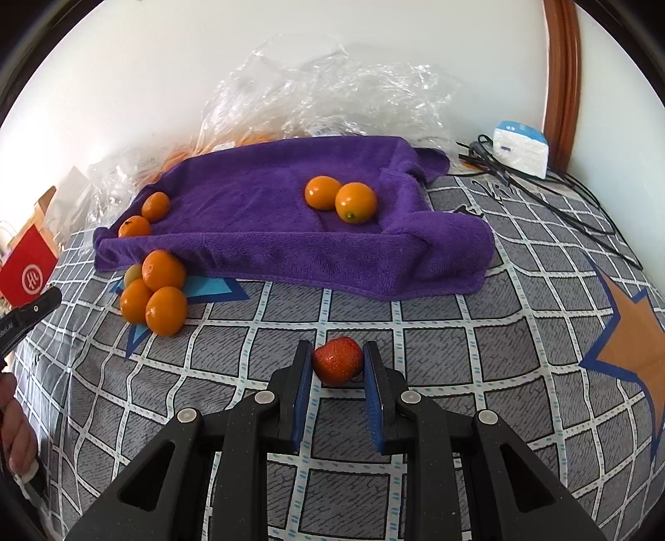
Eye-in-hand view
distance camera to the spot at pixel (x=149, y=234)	22.2 cm.
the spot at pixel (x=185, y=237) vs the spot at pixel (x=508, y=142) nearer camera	The spot at pixel (x=185, y=237).
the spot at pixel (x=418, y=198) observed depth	17.2 cm.
